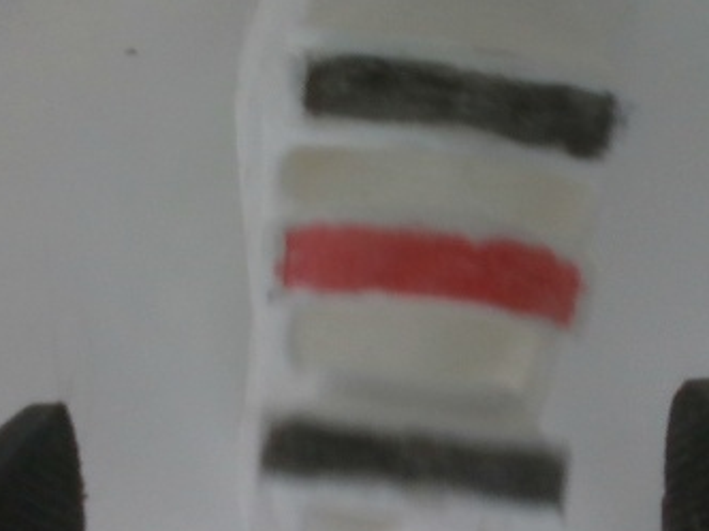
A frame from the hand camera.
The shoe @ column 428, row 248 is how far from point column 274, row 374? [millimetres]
Best guess: 30 millimetres.

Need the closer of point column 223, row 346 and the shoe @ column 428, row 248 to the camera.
The shoe @ column 428, row 248 is the nearer one.

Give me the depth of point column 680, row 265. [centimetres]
17.4 centimetres or so.

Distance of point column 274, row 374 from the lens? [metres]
About 0.135 metres from the camera.

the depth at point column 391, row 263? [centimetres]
I'd say 12.3 centimetres.

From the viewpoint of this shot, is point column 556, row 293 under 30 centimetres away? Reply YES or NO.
YES

